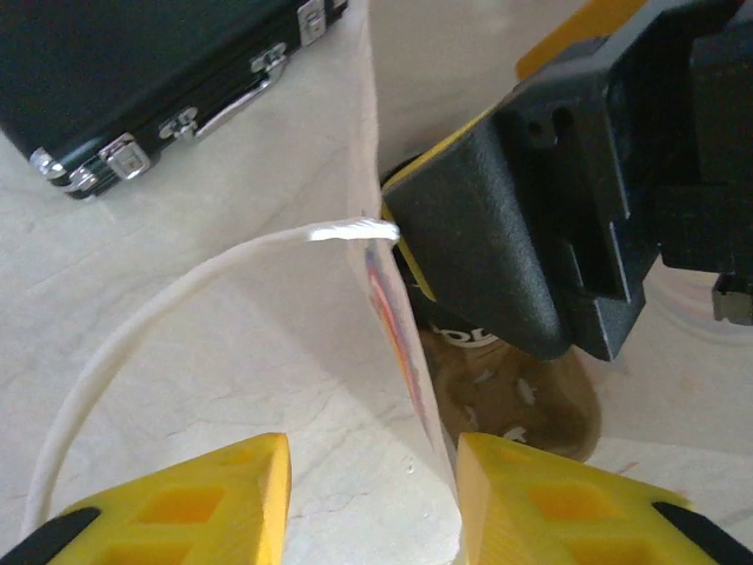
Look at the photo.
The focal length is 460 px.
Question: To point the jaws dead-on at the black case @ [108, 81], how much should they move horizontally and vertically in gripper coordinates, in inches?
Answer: 7.6 inches to the left / 2.3 inches up

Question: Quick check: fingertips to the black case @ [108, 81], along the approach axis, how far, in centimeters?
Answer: 30.0 centimeters

